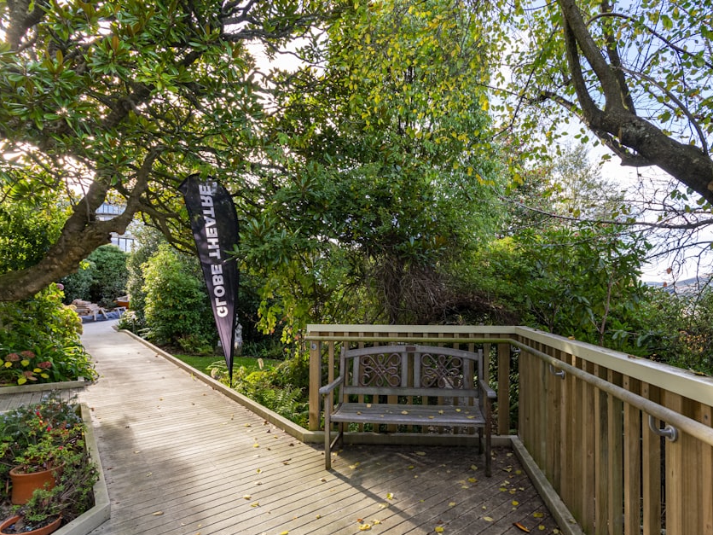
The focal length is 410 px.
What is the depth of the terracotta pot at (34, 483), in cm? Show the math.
Edge pixels: (9, 474), (59, 474)
Real size ≈ 33.5 cm
Size in the image = 59 − 9 = 50 px
Distance = focal length × real size ÷ size in the image = 410 × 33.5 ÷ 50 = 274.7 cm
